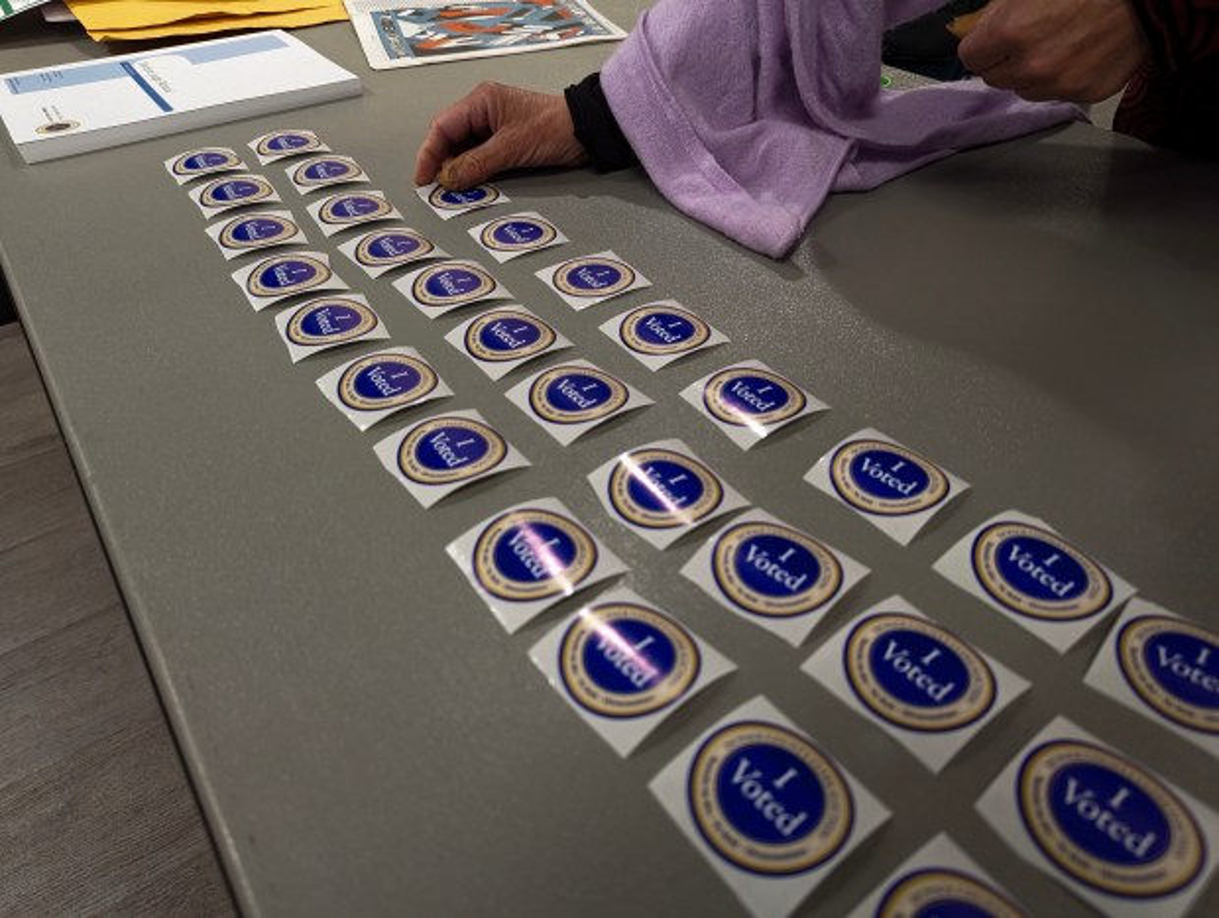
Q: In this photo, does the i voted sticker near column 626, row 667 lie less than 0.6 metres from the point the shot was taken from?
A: Yes
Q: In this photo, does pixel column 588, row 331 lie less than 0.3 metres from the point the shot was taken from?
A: No
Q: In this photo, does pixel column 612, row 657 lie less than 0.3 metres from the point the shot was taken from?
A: No
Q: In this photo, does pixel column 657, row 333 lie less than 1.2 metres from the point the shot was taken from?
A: Yes
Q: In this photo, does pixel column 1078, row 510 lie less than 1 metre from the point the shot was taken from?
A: Yes
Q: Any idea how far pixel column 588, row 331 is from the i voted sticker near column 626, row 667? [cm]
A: Around 20.6 centimetres
